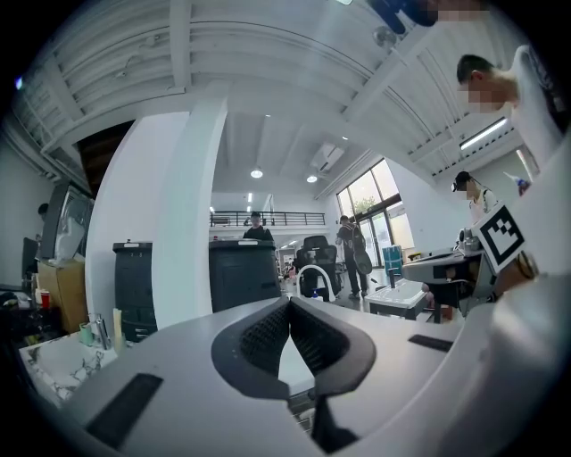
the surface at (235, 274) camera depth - 830 mm.
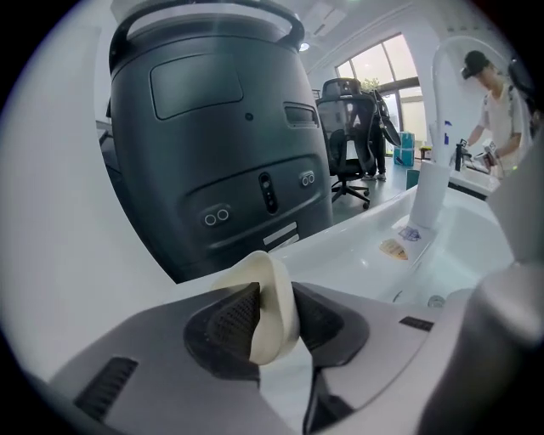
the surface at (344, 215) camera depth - 1168 mm.
